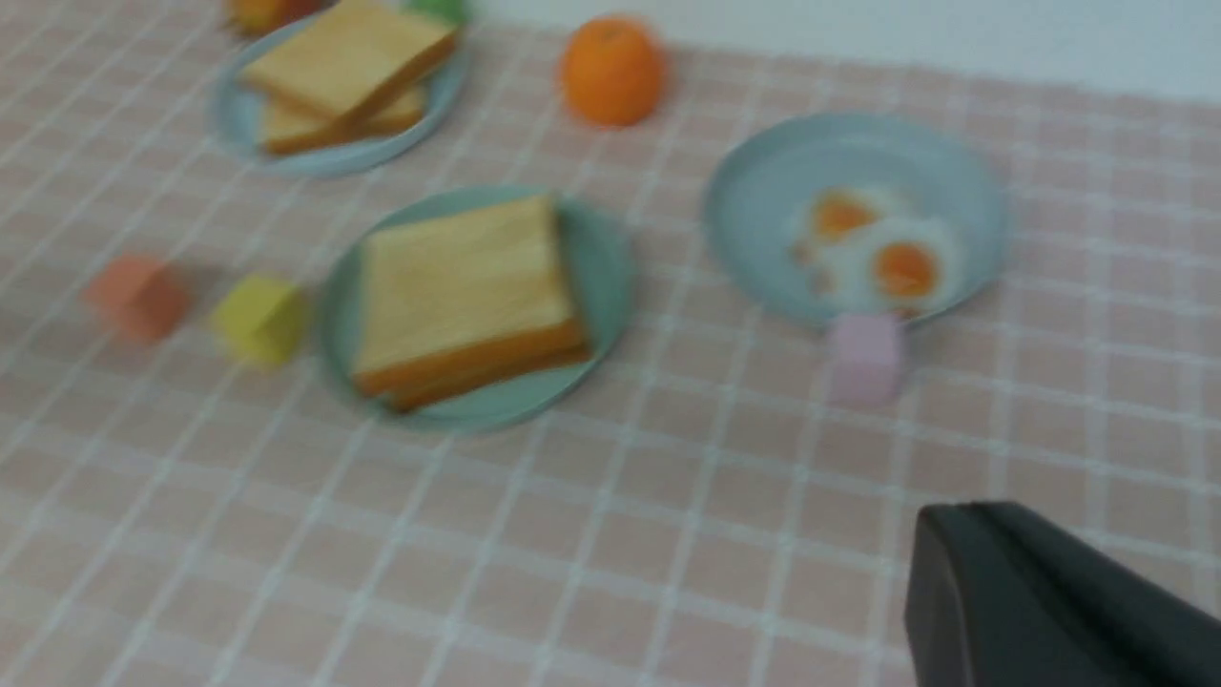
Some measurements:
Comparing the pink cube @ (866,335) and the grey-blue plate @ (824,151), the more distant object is the grey-blue plate.
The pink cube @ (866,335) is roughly 3.5 cm across.
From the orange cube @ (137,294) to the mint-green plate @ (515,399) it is 23.3 cm.
